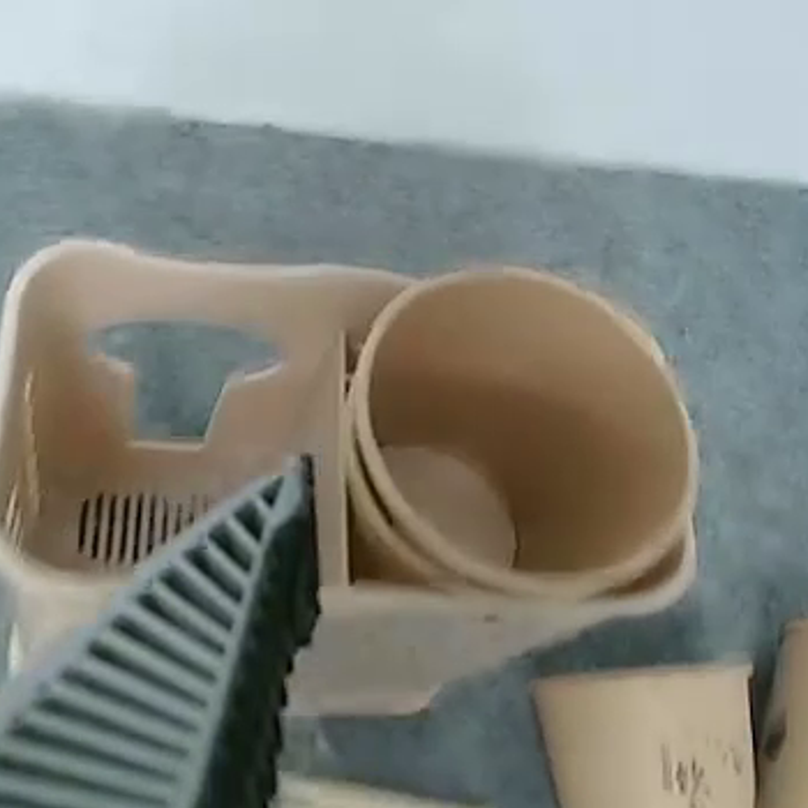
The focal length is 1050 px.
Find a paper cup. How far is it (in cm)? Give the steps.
Position in the image: (652, 744)
Endpoints: (559, 798), (750, 790)
Span in the image = √((750 - 559)² + (798 - 790)²) = 191 px
Physical span ≈ 5.3 cm
Depth = focal length × physical span / span in the image = 1050 × 5.3 / 191 = 29.1 cm
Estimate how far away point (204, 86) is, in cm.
42.1
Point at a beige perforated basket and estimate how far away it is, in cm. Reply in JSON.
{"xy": [77, 497], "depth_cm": 31.3}
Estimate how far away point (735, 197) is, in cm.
45.4
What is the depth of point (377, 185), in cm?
42.4
